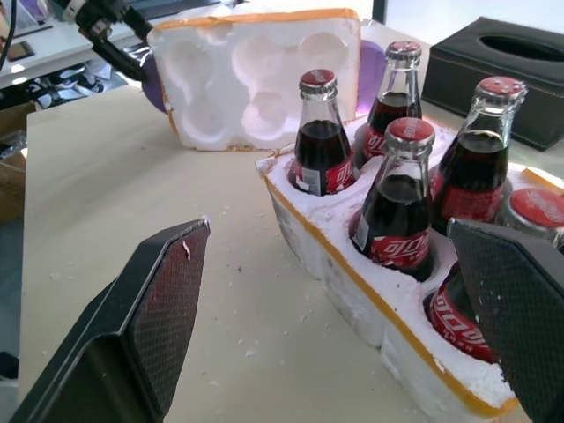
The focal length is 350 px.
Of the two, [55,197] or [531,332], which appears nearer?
[531,332]

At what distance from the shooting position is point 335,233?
25.2 centimetres

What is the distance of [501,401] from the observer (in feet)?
0.540

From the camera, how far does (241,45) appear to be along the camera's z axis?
16.04 inches

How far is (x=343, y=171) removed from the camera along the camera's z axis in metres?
0.285

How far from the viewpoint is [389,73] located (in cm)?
29.2

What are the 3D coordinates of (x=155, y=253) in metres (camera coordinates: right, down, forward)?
(-0.026, 0.009, 0.073)

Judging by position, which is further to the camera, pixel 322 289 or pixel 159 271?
pixel 322 289

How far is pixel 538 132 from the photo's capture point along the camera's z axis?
0.452 meters

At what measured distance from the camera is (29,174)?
54.1 centimetres

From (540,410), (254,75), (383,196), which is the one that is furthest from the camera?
(254,75)

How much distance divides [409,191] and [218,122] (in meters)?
0.345

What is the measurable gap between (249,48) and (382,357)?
1.171 feet

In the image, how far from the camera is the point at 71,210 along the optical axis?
46.7 centimetres

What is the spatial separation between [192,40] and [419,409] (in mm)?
433

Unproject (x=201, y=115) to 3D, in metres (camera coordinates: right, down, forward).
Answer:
(-0.107, -0.134, 0.487)

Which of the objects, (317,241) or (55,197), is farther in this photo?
(55,197)

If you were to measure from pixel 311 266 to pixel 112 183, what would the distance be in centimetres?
33.3

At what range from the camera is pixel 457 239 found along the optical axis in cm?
9.8

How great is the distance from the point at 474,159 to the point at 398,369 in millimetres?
152

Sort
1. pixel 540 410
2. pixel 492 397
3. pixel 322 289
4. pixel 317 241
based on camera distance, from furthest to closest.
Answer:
pixel 322 289, pixel 317 241, pixel 492 397, pixel 540 410

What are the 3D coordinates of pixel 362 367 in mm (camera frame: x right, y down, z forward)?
(69, 127, 282)

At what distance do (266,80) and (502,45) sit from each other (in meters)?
0.371
